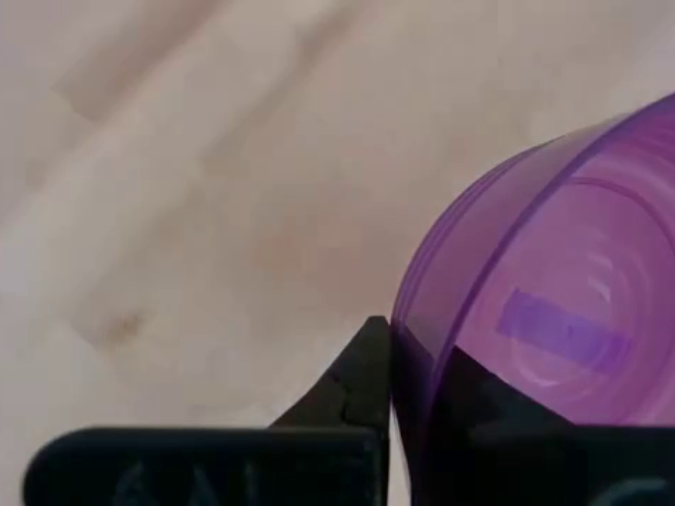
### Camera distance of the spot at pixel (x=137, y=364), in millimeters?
213 mm

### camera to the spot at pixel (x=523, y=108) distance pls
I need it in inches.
8.8 in

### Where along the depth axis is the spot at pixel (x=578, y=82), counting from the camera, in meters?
0.225 m

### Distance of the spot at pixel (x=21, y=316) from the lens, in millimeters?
207 mm

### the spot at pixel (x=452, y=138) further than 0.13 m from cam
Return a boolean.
true

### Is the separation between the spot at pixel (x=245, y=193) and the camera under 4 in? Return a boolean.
false

